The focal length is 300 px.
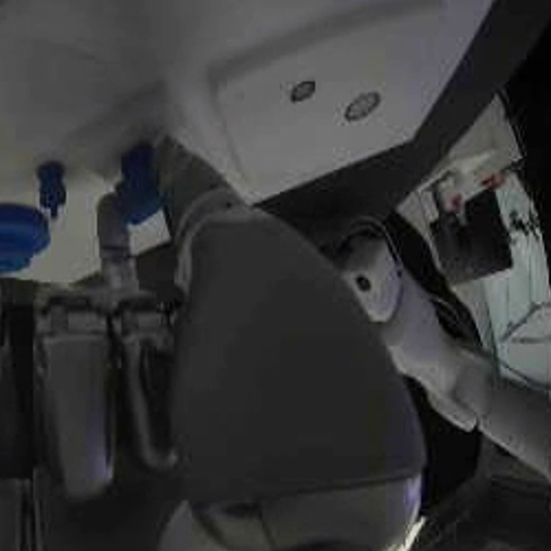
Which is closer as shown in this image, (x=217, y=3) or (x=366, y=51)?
(x=217, y=3)

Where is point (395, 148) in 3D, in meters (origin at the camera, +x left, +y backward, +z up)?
(-0.125, -0.287, 0.098)

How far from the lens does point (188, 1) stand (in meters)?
0.077

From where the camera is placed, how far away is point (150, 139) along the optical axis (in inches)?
4.82

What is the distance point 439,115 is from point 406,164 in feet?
0.326

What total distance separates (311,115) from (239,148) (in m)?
0.045

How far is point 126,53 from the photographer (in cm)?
8.3

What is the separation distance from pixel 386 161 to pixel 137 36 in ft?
0.942

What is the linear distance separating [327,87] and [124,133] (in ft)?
0.331

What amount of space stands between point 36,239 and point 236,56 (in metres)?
0.145

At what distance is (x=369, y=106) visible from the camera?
175 millimetres

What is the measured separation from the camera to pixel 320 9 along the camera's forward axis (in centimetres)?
10.2

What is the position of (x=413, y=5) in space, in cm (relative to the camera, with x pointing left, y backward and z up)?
(-7.1, -11.3, 9.5)

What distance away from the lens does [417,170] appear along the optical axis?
1.305 feet

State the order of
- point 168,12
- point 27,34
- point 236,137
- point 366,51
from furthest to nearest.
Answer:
point 236,137, point 366,51, point 168,12, point 27,34

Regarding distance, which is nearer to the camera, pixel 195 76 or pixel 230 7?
pixel 230 7

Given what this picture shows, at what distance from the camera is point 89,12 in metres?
0.062

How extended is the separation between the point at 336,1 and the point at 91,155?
0.390 feet

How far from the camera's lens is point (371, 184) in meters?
0.370

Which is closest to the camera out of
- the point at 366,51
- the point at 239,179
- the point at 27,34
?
the point at 27,34

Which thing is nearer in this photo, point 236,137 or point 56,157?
point 56,157

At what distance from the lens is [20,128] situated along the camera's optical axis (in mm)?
83

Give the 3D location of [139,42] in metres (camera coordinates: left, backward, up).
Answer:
(0.043, -0.082, 0.065)
